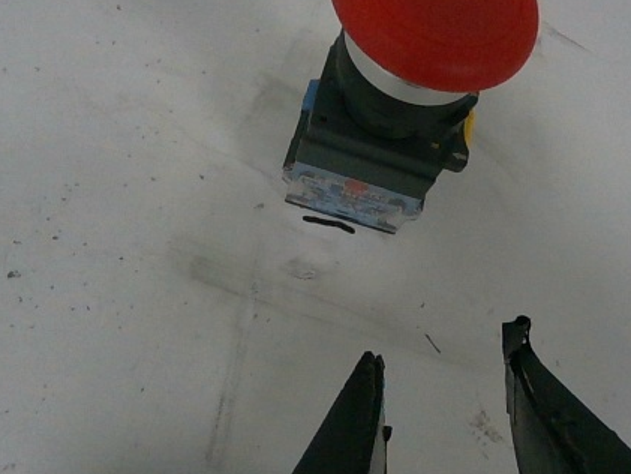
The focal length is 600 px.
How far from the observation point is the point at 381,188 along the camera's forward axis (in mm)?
142

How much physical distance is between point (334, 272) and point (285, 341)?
23 millimetres

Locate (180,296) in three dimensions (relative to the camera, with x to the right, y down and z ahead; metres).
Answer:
(-0.033, 0.015, 0.151)

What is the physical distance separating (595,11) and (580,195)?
79 mm

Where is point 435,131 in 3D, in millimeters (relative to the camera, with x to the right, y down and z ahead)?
(25, -22, 120)

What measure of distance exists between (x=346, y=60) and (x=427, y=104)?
17 millimetres

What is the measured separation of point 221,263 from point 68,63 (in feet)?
0.231

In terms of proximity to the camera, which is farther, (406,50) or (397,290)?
(397,290)

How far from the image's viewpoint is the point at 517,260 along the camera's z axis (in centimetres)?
16.9

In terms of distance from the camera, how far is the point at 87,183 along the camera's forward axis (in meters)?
0.157

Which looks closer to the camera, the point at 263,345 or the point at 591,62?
the point at 263,345

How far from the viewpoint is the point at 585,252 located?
174 millimetres

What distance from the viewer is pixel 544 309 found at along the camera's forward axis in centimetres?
16.5

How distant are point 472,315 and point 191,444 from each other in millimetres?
79

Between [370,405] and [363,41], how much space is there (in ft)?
0.188

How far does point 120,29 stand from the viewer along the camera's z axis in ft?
0.572

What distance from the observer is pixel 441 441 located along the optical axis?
14.8cm

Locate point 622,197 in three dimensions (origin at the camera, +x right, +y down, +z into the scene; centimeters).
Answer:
(9.9, -1.3, 18.4)

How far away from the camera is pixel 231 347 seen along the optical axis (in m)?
0.148

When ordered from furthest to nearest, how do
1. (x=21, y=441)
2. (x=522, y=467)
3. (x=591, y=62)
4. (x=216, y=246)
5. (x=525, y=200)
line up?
(x=591, y=62)
(x=525, y=200)
(x=216, y=246)
(x=21, y=441)
(x=522, y=467)

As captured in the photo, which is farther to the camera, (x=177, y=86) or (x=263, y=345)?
(x=177, y=86)

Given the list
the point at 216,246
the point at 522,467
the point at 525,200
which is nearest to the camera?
the point at 522,467

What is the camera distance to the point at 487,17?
10.0 cm
